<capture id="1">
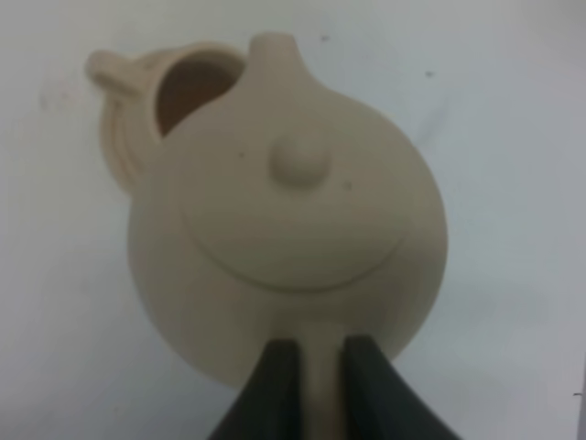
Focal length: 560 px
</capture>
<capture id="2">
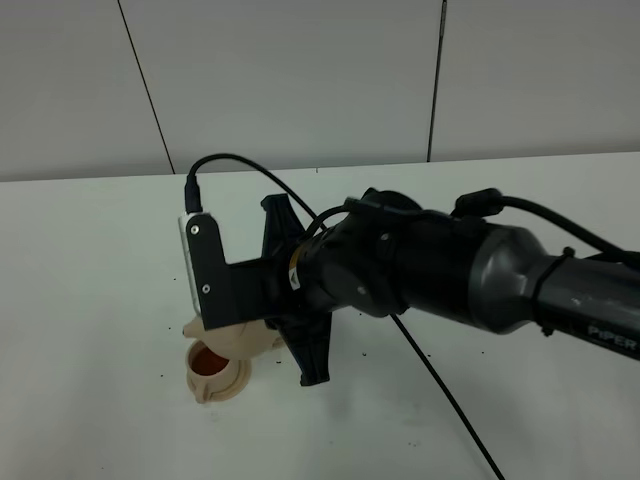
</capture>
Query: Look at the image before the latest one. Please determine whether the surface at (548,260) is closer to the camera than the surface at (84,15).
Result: no
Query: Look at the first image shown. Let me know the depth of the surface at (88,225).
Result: Somewhere near 24.2 cm.
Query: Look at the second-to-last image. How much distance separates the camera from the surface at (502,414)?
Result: Looks like 38.7 cm.
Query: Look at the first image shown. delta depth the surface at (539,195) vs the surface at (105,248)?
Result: That's about 16.0 cm.
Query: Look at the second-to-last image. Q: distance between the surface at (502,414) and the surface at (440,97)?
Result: Close to 21.9 cm.
